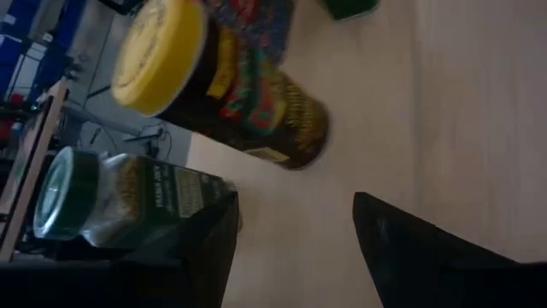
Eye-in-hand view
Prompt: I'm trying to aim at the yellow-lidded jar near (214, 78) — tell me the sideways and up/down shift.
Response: left: 0.03 m, up: 0.05 m

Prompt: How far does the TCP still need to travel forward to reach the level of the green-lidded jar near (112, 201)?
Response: 0.02 m

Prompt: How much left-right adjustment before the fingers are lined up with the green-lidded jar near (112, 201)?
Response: left: 0.09 m

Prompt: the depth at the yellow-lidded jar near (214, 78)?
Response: 0.10 m

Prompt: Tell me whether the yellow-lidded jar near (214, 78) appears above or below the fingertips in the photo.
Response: above

